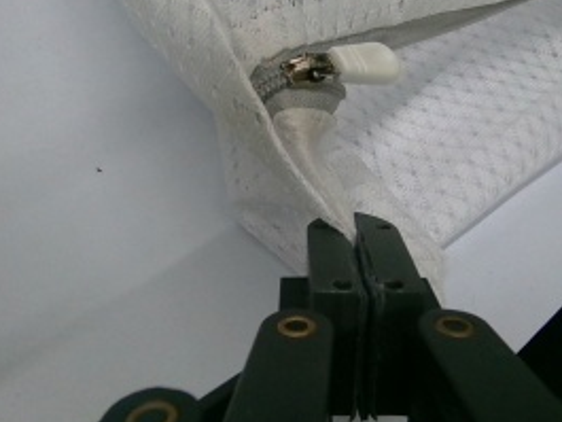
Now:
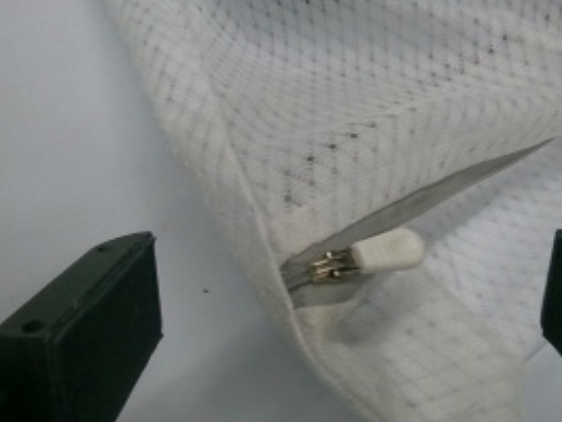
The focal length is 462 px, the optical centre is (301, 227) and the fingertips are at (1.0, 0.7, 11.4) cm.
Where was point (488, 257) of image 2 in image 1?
[413, 149]
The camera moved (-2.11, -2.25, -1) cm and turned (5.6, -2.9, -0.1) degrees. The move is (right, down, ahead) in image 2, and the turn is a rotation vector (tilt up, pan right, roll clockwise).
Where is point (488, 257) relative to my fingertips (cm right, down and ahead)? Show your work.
Same point in image 1: (413, 149)
Lens distortion: small
Without the rotation = (413, 149) rotated by (-5.6, 2.9, 0.1) degrees = (437, 194)
Disparity in y = 194 − 257 = -63 px
Pixels from centre = 194 − 227 = -33 px
Depth = (focal length × move down − pixels from centre × move ahead) ÷ disparity = (462 × (-2.25) − (-33) × (-1)) ÷ (-63) = (-1039.5 − 33) ÷ (-63) = -1072.5 ÷ (-63) = 17.0 cm
Right of the camera = (x − centre x) × depth ÷ focal length = (488 − 301) × 17.0 ÷ 462 = 6.9 cm
Down from the camera = (y − centre y) × depth ÷ focal length = (257 − 227) × 17.0 ÷ 462 = 1.1 cm
Offset = (right, down, depth) − fingertips = (6.9, 1.1, 17.0) − (1.0, 0.7, 11.4) = (5.9, 0.4, 5.6) cm
Is that point where the fingertips would close? no
